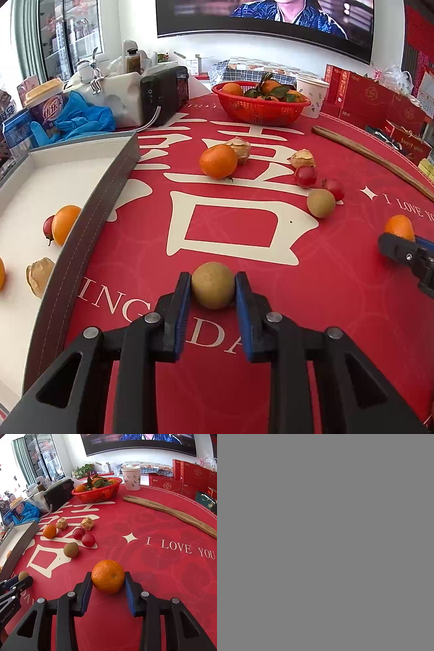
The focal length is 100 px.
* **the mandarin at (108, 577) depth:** 4 inches
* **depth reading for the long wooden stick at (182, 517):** 7 inches
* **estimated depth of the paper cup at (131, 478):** 12 inches
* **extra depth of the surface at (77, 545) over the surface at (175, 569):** 2 inches
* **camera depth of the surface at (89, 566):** 6 inches
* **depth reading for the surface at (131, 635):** 3 inches
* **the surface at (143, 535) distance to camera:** 7 inches
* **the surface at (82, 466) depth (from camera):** 63 inches
